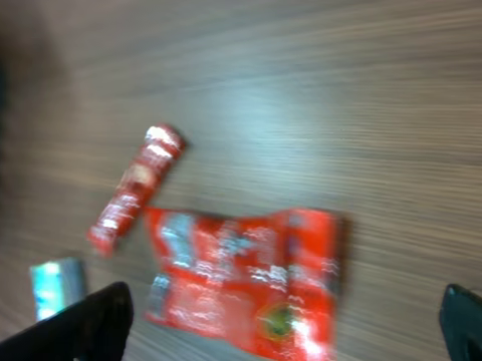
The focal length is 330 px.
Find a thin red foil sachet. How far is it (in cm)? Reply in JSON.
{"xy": [163, 146], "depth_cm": 29.2}
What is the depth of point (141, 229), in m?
0.319
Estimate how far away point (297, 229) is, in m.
0.217
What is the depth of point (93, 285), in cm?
35.7
